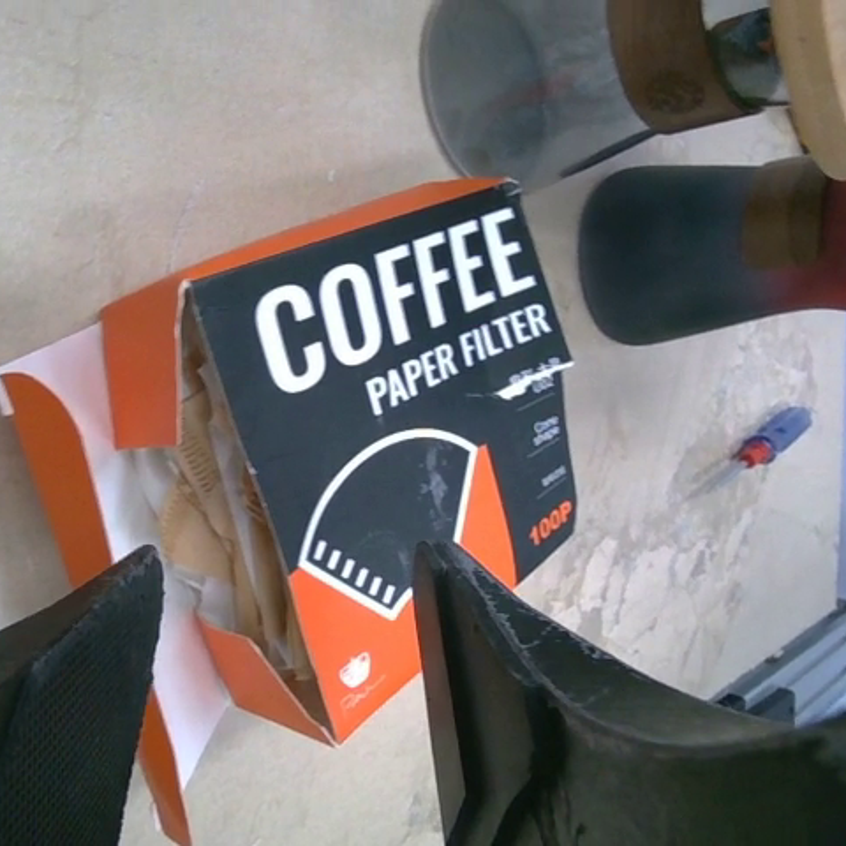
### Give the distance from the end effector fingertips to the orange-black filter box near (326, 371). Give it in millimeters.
~62 mm

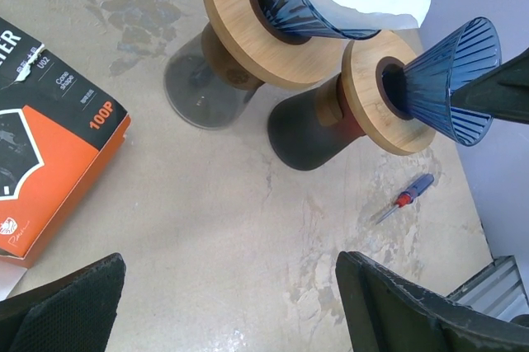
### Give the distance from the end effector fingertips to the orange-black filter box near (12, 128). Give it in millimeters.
~180 mm

